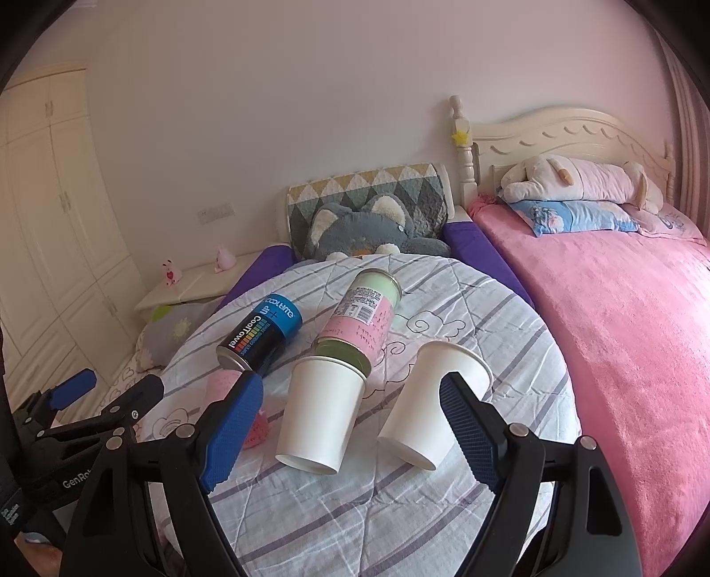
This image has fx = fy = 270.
how far is the striped quilt at <488, 311> from the green-and-pink can at <362, 324> in real life
Tell me briefly. Straight line: 17.6 cm.
Can you estimate how far the spot at pixel <370, 152> is from the spot at pixel <126, 345>? Tell me briefly. 197.8 cm
Please report the distance between the lens and the green-and-pink can at <362, 324>. Tell me briefly. Approximately 27.3 cm.
